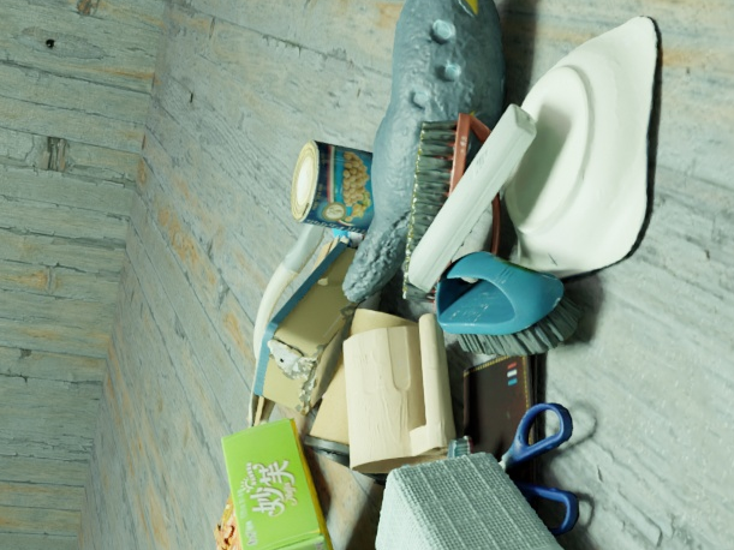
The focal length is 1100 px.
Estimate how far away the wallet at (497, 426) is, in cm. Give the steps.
Edge pixels: (518, 356), (518, 481)
True span across the line of sight: about 9.0 cm
Span in the image = 481 - 356 = 125 px
Depth = focal length * true span / span in the image = 1100 * 9.0 / 125 = 79.2 cm
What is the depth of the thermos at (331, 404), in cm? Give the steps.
Edge pixels: (397, 316), (331, 461)
True span across the line of sight: about 13.9 cm
Span in the image = sqrt((397 - 331)^2 + (461 - 316)^2) = 159 px
Depth = focal length * true span / span in the image = 1100 * 13.9 / 159 = 96.2 cm
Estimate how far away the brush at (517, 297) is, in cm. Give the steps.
Edge pixels: (436, 311), (581, 311)
True span across the line of sight: about 10.0 cm
Span in the image = 581 - 436 = 145 px
Depth = focal length * true span / span in the image = 1100 * 10.0 / 145 = 75.9 cm
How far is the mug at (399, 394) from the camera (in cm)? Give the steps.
Edge pixels: (385, 327), (385, 473)
True span across the line of sight: about 11.5 cm
Span in the image = 473 - 327 = 146 px
Depth = focal length * true span / span in the image = 1100 * 11.5 / 146 = 86.6 cm
